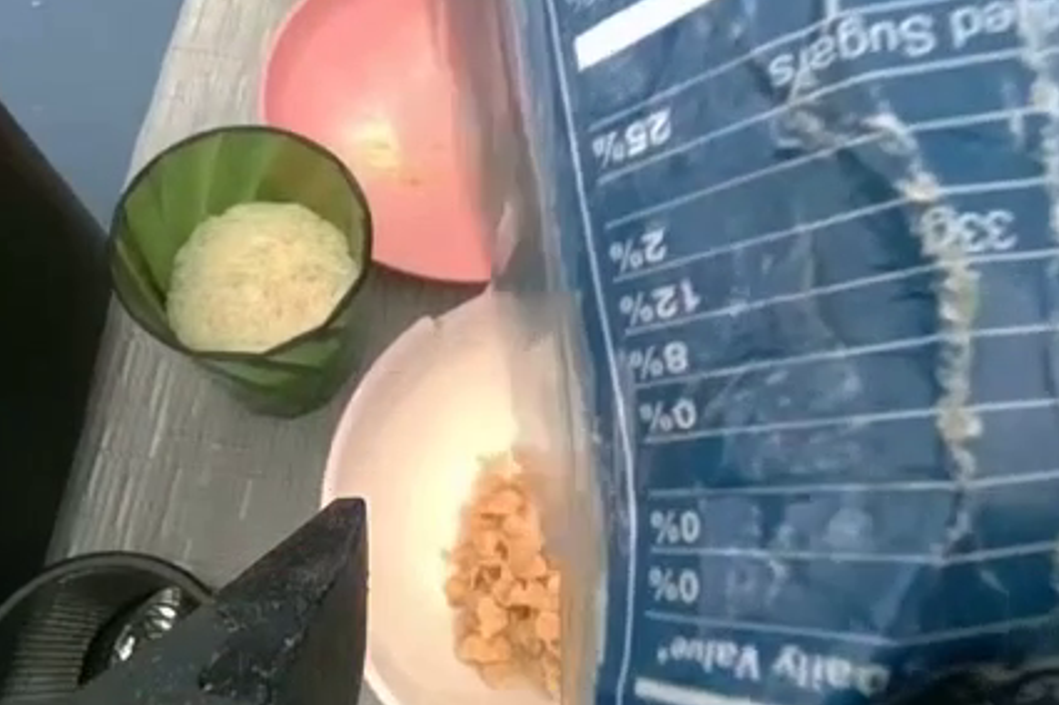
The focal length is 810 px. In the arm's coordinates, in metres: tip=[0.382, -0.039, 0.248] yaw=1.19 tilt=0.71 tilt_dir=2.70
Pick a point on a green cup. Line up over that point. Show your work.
Green cup: at (245, 262)
Where the gripper would land: (421, 629)
Gap right in the image ≈ -0.068 m
Gap up in the image ≈ 0.130 m
Image right, in the arm's axes = (cos(yaw), sin(yaw)) = (cos(1.19), sin(1.19)) = (0.372, 0.928)
Image up, in the arm's axes = (-sin(yaw), cos(yaw)) = (-0.928, 0.372)
Move = gap right × image right + gap up × image up = -0.068 × (0.372, 0.928) + 0.130 × (-0.928, 0.372) = (-0.146, -0.015) m
Goal = tip + move = (0.382, -0.039) + (-0.146, -0.015) = (0.236, -0.054) m
Distance to move = √((-0.146)² + (-0.015)²) = 0.147 m
Lined up already (within 0.02 m)? 0.147 ≥ 0.02, so no
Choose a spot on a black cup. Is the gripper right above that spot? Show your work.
Black cup: at (61, 626)
Where the gripper would land: (421, 629)
Gap right in the image ≈ -0.120 m
Gap up in the image ≈ -0.002 m
Image right, in the arm's axes = (cos(yaw), sin(yaw)) = (cos(1.19), sin(1.19)) = (0.372, 0.928)
Image up, in the arm's axes = (-sin(yaw), cos(yaw)) = (-0.928, 0.372)
Move = gap right × image right + gap up × image up = -0.120 × (0.372, 0.928) + (-0.002) × (-0.928, 0.372) = (-0.043, -0.112) m
Goal = tip + move = (0.382, -0.039) + (-0.043, -0.112) = (0.339, -0.151) m
Distance to move = √((-0.043)² + (-0.112)²) = 0.120 m
Lined up (within 0.02 m)? 0.120 ≥ 0.02, so no
